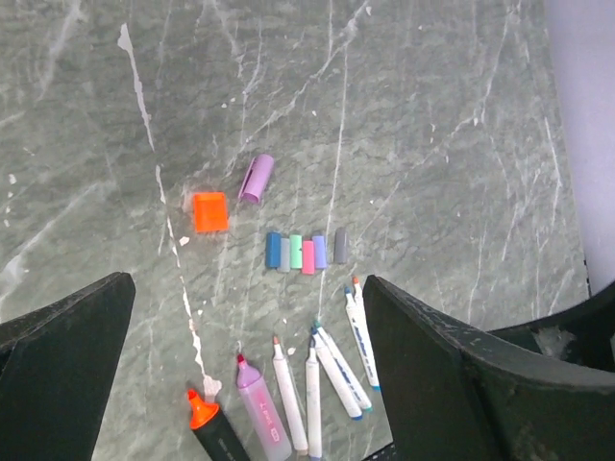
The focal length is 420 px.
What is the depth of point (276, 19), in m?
0.386
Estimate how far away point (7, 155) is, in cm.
28.4
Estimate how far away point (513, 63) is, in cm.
55.4
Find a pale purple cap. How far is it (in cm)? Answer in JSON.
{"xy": [258, 172], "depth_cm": 35.0}
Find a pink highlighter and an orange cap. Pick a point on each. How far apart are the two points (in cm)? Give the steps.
Pink highlighter: at (253, 389), depth ≈ 34.7 cm
Orange cap: at (208, 201), depth ≈ 33.5 cm
Offset across the image ≈ 16.1 cm
Depth offset = 34.7 - 33.5 = 1.2 cm
Distance = sqrt(offset across the image^2 + depth offset^2) = sqrt(16.1^2 + 1.2^2) = 16.1 cm
